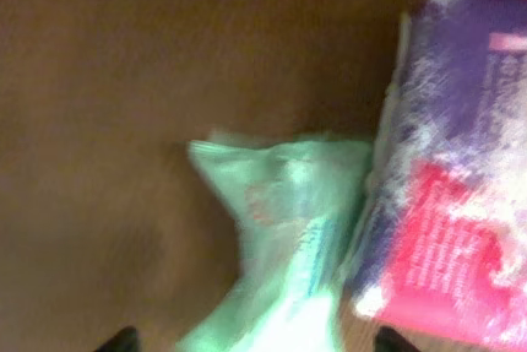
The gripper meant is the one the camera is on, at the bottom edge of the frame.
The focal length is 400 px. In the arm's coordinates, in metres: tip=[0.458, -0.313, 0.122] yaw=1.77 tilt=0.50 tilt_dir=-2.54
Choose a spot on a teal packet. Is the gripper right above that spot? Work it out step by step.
Teal packet: pixel (266, 345)
Spot straight below the gripper: (288, 290)
Error right in the picture ≈ -0.010 m
Error up in the picture ≈ -0.024 m
Picture right, in the arm's axes = (cos(yaw), sin(yaw)) = (cos(1.77), sin(1.77)) = (-0.198, 0.980)
Picture up, in the arm's axes = (-sin(yaw), cos(yaw)) = (-0.980, -0.198)
Move = error right · picture right + error up · picture up = -0.010 · (-0.198, 0.980) + (-0.024) · (-0.980, -0.198) = (0.025, -0.005) m
New position = tip + move = (0.458, -0.313) + (0.025, -0.005) = (0.483, -0.318) m
Length of the move = √(0.025² + (-0.005)²) = 0.025 m
Lined up (within 0.02 m)? 0.025 ≥ 0.02, so no
